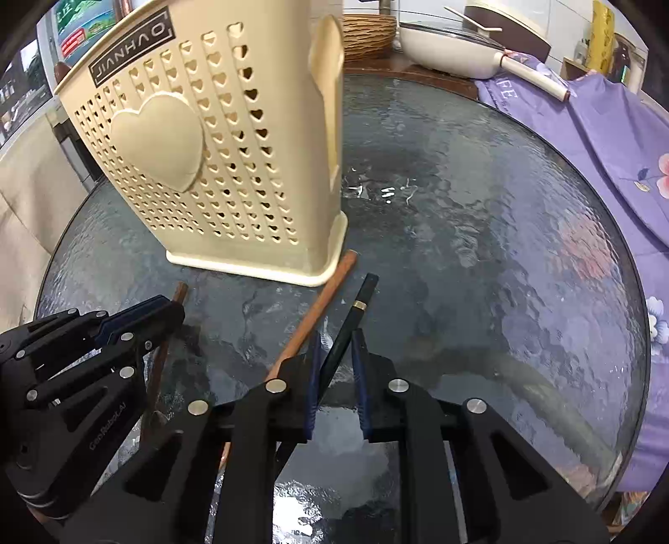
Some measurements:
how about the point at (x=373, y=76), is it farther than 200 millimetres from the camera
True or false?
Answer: True
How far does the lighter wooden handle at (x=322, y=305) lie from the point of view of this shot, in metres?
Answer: Roughly 0.138 metres
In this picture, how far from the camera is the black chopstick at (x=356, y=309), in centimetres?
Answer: Roughly 14.0 centimetres
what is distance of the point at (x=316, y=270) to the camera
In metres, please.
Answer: Roughly 0.144 metres
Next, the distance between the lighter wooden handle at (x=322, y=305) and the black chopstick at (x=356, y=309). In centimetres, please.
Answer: Roughly 1.9 centimetres
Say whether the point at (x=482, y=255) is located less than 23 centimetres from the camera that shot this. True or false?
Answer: True
